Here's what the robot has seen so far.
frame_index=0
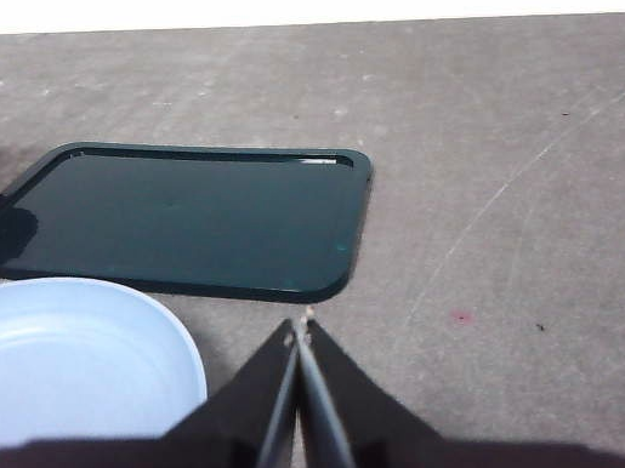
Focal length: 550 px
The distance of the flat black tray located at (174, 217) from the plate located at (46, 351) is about 0.117m.
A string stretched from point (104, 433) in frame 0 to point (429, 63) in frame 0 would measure 0.475m.
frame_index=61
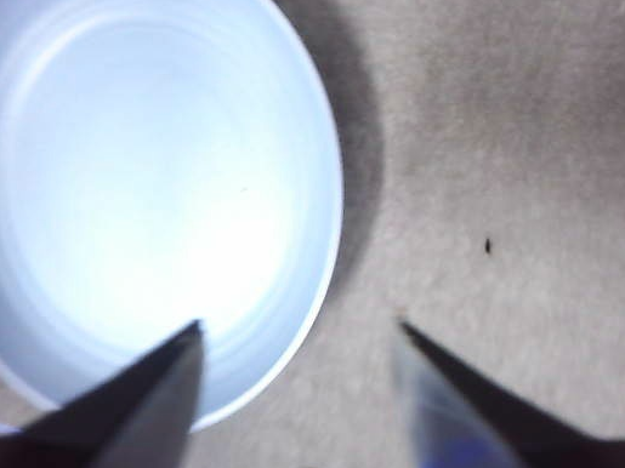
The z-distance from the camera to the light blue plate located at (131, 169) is 0.243m.
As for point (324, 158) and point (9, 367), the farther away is point (9, 367).
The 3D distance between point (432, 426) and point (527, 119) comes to 0.128m.
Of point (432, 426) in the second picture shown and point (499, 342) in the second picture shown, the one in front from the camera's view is point (432, 426) in the second picture shown.
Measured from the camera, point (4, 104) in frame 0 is 0.573m away.
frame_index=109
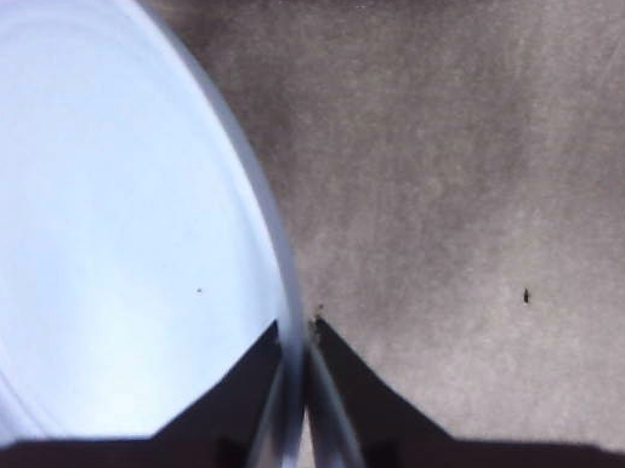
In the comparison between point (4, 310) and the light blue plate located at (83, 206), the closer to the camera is the light blue plate located at (83, 206).
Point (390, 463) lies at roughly 0.063m from the camera.
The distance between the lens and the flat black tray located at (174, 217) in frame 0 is 0.363m.
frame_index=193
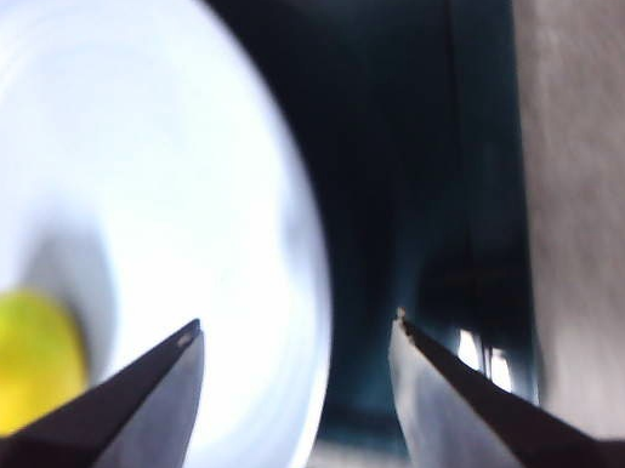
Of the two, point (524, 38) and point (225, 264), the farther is point (225, 264).
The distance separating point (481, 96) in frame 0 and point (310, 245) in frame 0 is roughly 0.262m.
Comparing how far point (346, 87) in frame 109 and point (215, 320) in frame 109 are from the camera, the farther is point (346, 87) in frame 109.
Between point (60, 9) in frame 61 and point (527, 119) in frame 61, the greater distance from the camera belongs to point (60, 9) in frame 61.
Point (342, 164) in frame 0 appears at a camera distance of 0.406m.
